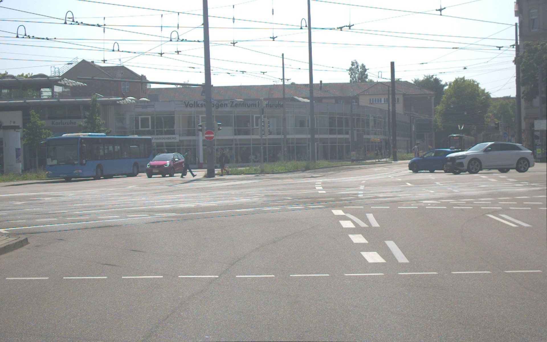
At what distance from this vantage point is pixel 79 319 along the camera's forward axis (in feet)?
29.7

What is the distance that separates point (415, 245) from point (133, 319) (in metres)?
8.16

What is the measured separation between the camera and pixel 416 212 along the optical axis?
76.3 ft

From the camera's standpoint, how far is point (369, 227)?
19663mm

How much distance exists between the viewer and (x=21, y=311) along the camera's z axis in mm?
9461

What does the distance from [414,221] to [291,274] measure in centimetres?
871

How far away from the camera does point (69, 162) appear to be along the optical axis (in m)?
62.3

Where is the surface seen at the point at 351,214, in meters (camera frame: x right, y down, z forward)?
(1.86, 1.08, 22.57)

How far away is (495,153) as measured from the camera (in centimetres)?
5122

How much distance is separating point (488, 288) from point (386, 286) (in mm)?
1172

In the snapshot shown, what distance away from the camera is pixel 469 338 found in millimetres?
8133

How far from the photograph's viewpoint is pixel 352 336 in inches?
325

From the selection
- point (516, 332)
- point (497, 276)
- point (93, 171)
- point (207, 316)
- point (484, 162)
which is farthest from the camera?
point (93, 171)

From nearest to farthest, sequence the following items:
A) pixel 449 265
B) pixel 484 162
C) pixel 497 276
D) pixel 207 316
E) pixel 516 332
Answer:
pixel 516 332, pixel 207 316, pixel 497 276, pixel 449 265, pixel 484 162

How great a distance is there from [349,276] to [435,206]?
12968mm

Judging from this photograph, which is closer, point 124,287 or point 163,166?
point 124,287

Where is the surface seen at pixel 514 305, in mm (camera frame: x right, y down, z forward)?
(2473, 1399, 9937)

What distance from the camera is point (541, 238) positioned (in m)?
17.4

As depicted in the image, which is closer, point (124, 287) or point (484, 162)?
point (124, 287)

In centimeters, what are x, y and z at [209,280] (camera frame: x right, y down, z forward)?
(-76, 137, 1192)

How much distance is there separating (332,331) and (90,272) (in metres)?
5.07

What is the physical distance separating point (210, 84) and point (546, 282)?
46126mm

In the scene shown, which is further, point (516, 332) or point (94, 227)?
point (94, 227)
